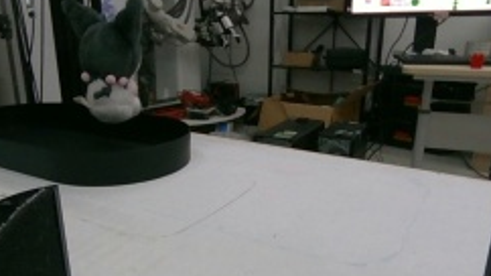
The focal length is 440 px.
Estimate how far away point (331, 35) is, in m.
3.244
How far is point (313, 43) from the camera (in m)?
3.324
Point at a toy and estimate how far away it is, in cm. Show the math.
Position in the image: (108, 49)
Edges: (103, 13), (103, 120)
Size in the image = 120 − 13 = 107 px
Actual size ≈ 11.2 cm
Distance = focal length × actual size / size in the image = 440 × 11.2 / 107 = 46.1 cm
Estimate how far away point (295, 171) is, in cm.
41.7
